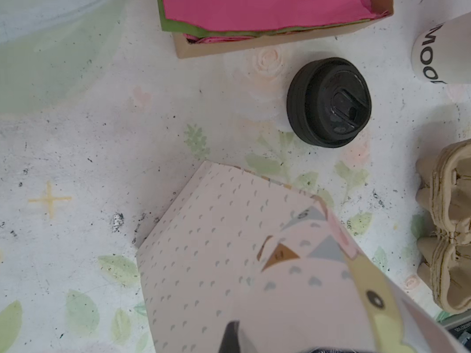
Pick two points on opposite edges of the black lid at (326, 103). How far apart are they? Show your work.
Real size ~ 9.0 cm
Edges: (287, 110), (370, 96)
Size in pixels = sqrt((370 - 287)**2 + (110 - 96)**2) = 84 px
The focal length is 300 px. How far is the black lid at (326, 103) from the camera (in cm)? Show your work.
Depth = focal length * real size / size in pixels = 300 * 9.0 / 84 = 32.1 cm
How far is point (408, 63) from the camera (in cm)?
38.1
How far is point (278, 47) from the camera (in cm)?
31.6
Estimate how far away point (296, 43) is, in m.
0.323
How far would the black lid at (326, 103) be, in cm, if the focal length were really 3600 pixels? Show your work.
Depth = focal length * real size / size in pixels = 3600 * 9.0 / 84 = 385.7 cm
